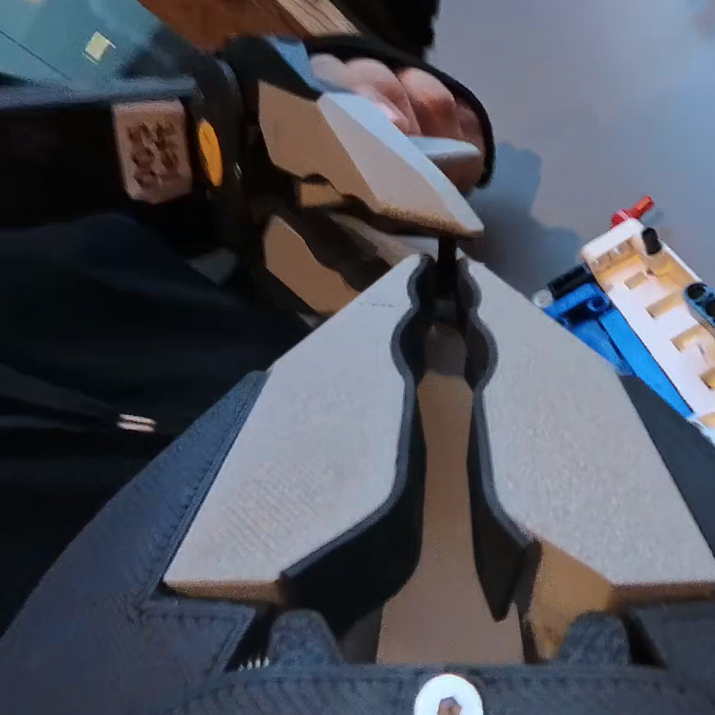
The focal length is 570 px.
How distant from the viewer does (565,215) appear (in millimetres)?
234

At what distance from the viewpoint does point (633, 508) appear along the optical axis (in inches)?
2.73

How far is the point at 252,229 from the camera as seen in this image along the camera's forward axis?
227 millimetres

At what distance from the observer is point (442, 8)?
0.490 meters

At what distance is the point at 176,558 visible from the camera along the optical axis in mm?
72

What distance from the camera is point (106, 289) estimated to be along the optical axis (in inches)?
13.74

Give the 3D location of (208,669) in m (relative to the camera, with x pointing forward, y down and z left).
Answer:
(0.062, 0.030, 0.013)

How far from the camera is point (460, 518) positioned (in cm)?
20.6

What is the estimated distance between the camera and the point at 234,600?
0.224 feet

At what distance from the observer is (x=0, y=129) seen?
197 mm
